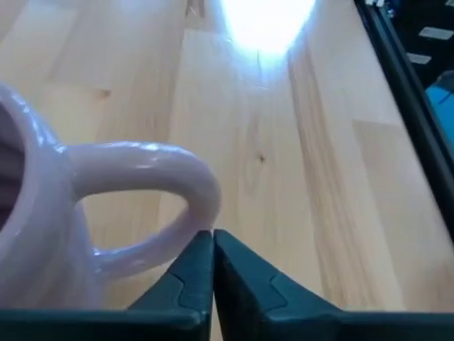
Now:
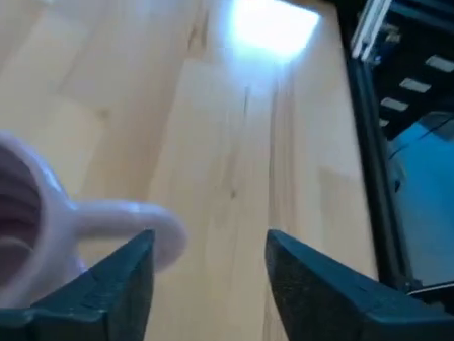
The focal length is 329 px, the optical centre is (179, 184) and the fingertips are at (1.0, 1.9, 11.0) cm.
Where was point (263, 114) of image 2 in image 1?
[281, 76]
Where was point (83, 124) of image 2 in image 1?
[81, 107]
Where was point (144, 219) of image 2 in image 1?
[165, 158]
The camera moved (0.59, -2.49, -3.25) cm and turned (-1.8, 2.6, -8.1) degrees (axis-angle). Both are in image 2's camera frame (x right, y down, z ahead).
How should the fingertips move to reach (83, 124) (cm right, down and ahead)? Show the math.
In image 1: (81, 107)
Lens distortion: small
With the camera's turn undone = (81, 107) rotated by (1.8, -2.6, 8.1) degrees = (77, 80)
Disparity in y = 80 - 124 = -44 px
Pixels from centre = 80 - 184 = -104 px
Depth = (focal length * move down - pixels from centre * move ahead) / disparity = (329 * (-2.49) - (-104) * (-3.25)) / (-44) = (-819.21 - 338) / (-44) = -1157.21 / (-44) = 26.3 cm
Right of the camera = (x - centre x) * depth / focal length = (83 - 179) * 26.3 / 329 = -7.7 cm
Down from the camera = (y - centre y) * depth / focal length = (124 - 184) * 26.3 / 329 = -4.8 cm
From the fingertips = (right, down, depth) - fingertips = (-7.7, -4.8, 26.3) - (1.0, 1.9, 11.0) = (-8.7, -6.7, 15.3) cm
Between the fingers? no
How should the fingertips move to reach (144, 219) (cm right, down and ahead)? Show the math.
In image 1: (165, 158)
Lens distortion: small
With the camera's turn undone = (165, 158) rotated by (1.8, -2.6, 8.1) degrees = (155, 145)
Disparity in y = 145 - 219 = -74 px
Pixels from centre = 145 - 184 = -39 px
Depth = (focal length * move down - pixels from centre * move ahead) / disparity = (329 * (-2.49) - (-39) * (-3.25)) / (-74) = (-819.21 - 126.75) / (-74) = -945.96 / (-74) = 12.8 cm
Right of the camera = (x - centre x) * depth / focal length = (144 - 179) * 12.8 / 329 = -1.4 cm
Down from the camera = (y - centre y) * depth / focal length = (219 - 184) * 12.8 / 329 = 1.4 cm
From the fingertips = (right, down, depth) - fingertips = (-1.4, 1.4, 12.8) - (1.0, 1.9, 11.0) = (-2.4, -0.5, 1.8) cm
Between the fingers? no
